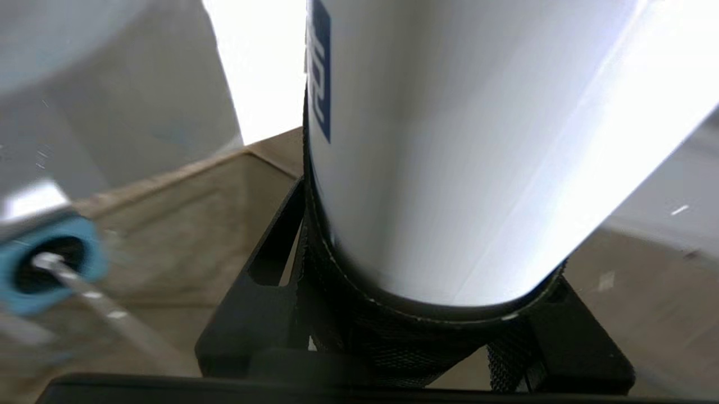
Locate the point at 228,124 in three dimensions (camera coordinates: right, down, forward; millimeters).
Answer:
(-84, -50, 227)

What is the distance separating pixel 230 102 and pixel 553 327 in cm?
20.8

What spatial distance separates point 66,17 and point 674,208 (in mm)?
340

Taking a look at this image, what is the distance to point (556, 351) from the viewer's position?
72 millimetres

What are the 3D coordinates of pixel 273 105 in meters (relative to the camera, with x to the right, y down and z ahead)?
(-0.061, -0.068, 0.251)

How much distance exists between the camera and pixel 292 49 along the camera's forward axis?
241mm

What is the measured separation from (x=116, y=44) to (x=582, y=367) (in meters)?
0.21

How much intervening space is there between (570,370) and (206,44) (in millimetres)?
209

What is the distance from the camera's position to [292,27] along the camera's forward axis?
0.761ft

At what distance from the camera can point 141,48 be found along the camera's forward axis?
16.8cm

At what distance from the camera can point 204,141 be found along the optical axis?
0.22 metres

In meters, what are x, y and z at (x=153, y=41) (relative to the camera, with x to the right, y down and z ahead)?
(-0.099, -0.077, 0.169)

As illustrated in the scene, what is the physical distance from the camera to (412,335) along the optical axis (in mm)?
76

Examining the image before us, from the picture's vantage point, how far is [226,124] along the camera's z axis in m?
0.23

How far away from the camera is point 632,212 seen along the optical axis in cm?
22.1

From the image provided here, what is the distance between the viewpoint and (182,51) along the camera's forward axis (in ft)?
0.59

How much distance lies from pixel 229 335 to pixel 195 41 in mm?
170
